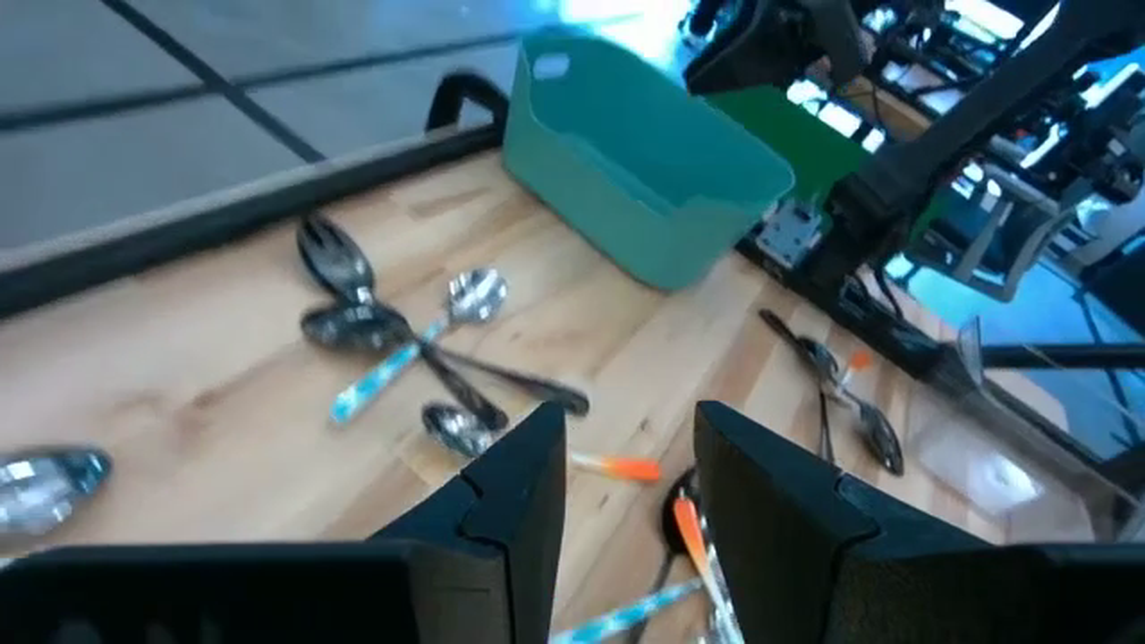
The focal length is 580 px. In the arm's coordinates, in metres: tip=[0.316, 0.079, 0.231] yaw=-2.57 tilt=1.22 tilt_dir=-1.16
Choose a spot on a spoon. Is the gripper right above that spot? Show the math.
Spoon: at (54, 476)
Spot straight below the gripper: below the picture
Gap right in the picture ≈ -0.176 m
Gap up in the picture ≈ 0.081 m
Picture right, in the arm's axes = (cos(yaw), sin(yaw)) = (cos(-2.57), sin(-2.57)) = (-0.841, -0.541)
Picture up, in the arm's axes = (-sin(yaw), cos(yaw)) = (0.541, -0.841)
Move = gap right × picture right + gap up × picture up = -0.176 × (-0.841, -0.541) + 0.081 × (0.541, -0.841) = (0.192, 0.027) m
Target = tip + move = (0.316, 0.079) + (0.192, 0.027) = (0.508, 0.106) m
Distance to move = √(0.192² + 0.027²) = 0.194 m
Lined up (within 0.02 m)? 0.194 ≥ 0.02, so no
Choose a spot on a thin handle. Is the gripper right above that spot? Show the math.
Thin handle: at (360, 394)
Spot straight below the gripper: below the picture
Gap right in the picture ≈ -0.061 m
Gap up in the picture ≈ 0.163 m
Picture right, in the arm's axes = (cos(yaw), sin(yaw)) = (cos(-2.57), sin(-2.57)) = (-0.841, -0.541)
Picture up, in the arm's axes = (-sin(yaw), cos(yaw)) = (0.541, -0.841)
Move = gap right × picture right + gap up × picture up = -0.061 × (-0.841, -0.541) + 0.163 × (0.541, -0.841) = (0.139, -0.104) m
Target = tip + move = (0.316, 0.079) + (0.139, -0.104) = (0.455, -0.025) m
Distance to move = √(0.139² + (-0.104)²) = 0.174 m
Lined up (within 0.02 m)? 0.174 ≥ 0.02, so no
